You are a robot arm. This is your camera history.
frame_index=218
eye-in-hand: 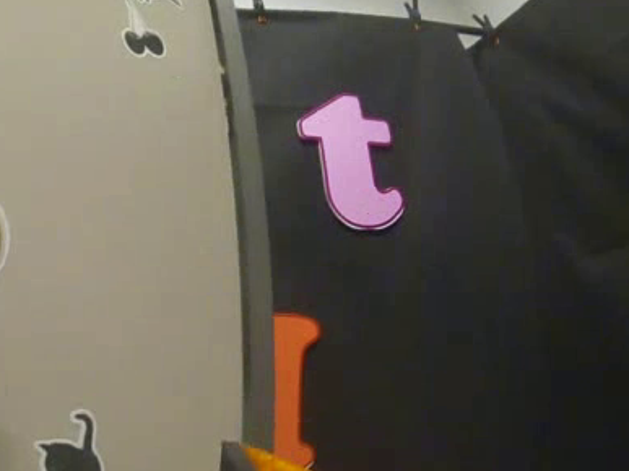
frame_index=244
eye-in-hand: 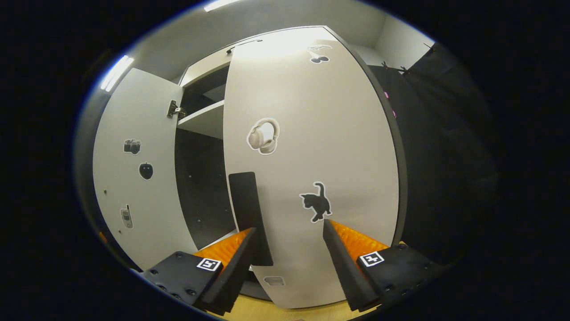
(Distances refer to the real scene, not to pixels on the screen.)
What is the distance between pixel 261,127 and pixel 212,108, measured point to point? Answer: 170 millimeters
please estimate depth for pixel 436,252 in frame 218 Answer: 944 millimeters
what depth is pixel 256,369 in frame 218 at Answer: 318 millimeters
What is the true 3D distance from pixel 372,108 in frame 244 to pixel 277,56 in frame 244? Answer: 217 millimeters
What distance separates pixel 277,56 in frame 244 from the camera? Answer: 211 millimeters
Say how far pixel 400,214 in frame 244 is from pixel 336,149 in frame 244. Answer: 167 millimeters
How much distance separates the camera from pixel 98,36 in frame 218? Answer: 265 millimeters
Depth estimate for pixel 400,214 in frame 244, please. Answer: 162 millimeters
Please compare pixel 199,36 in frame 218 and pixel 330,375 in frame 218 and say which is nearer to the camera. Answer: pixel 199,36 in frame 218
